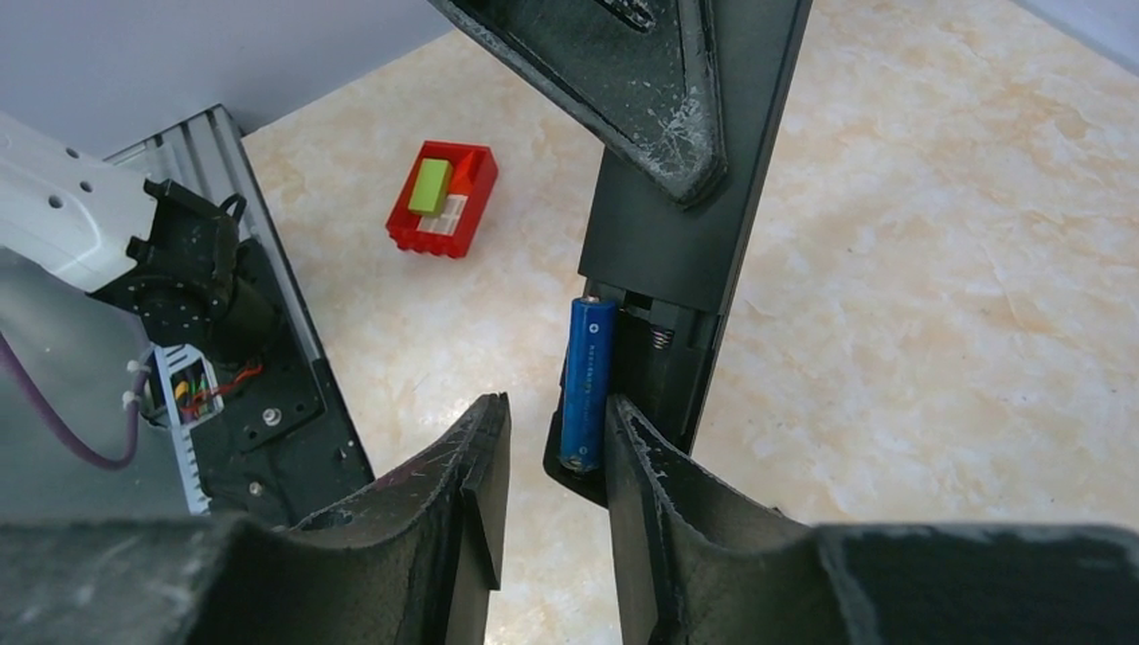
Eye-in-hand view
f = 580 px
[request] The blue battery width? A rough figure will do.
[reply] 1 cm
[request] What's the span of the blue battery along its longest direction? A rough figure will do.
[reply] 4 cm
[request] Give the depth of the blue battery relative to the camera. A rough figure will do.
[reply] 14 cm
